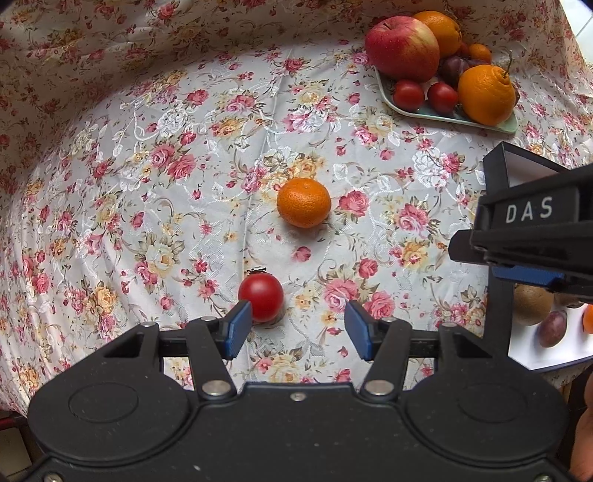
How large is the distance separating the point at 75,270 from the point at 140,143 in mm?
150

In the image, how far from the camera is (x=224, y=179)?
0.233 metres

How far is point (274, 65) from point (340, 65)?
0.073 m

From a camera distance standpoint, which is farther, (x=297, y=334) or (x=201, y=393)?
(x=297, y=334)

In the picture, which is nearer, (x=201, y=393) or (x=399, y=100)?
(x=201, y=393)

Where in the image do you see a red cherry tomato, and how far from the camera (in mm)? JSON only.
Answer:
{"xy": [261, 302], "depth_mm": 187}

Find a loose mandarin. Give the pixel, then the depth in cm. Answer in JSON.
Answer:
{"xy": [304, 202], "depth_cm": 19.2}

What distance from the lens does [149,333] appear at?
0.084m

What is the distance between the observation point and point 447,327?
88 millimetres

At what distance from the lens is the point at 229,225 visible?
224mm

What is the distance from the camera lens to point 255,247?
220mm

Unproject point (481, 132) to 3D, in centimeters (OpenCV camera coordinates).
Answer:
(20.5, -12.2, 24.3)

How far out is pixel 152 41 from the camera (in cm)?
22.6

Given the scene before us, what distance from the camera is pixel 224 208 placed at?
0.227 m

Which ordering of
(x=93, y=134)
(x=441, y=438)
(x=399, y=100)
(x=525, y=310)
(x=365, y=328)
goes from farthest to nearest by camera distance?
1. (x=93, y=134)
2. (x=399, y=100)
3. (x=525, y=310)
4. (x=365, y=328)
5. (x=441, y=438)

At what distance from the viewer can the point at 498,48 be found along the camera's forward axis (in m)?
0.241

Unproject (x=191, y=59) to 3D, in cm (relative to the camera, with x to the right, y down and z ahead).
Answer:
(-13.3, -22.5, 27.0)

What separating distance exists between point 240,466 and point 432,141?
0.930 ft

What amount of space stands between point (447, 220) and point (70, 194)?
401mm
